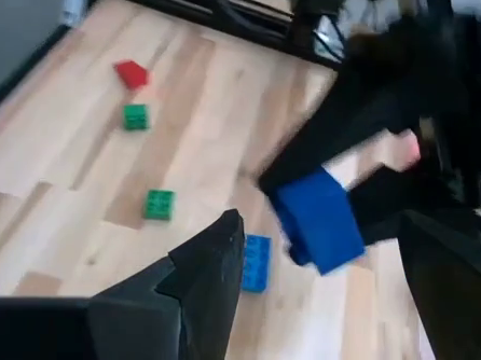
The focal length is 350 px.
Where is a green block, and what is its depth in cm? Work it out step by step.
Location: (160, 197)
Endpoints: (157, 219), (160, 191)
Size in pixels = √((160 − 157)² + (219 − 191)²) = 28 px
Real size ≈ 3.4 cm
Distance = focal length × real size ÷ size in pixels = 350 × 3.4 ÷ 28 = 42.5 cm
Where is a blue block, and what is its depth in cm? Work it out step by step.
Location: (311, 205)
Endpoints: (302, 179), (333, 269)
Size in pixels = √((333 − 302)² + (269 − 179)²) = 95 px
Real size ≈ 3.6 cm
Distance = focal length × real size ÷ size in pixels = 350 × 3.6 ÷ 95 = 13.3 cm
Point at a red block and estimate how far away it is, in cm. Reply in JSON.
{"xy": [132, 72], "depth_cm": 53.0}
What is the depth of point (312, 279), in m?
0.437
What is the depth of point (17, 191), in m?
0.401
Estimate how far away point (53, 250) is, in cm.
37.7
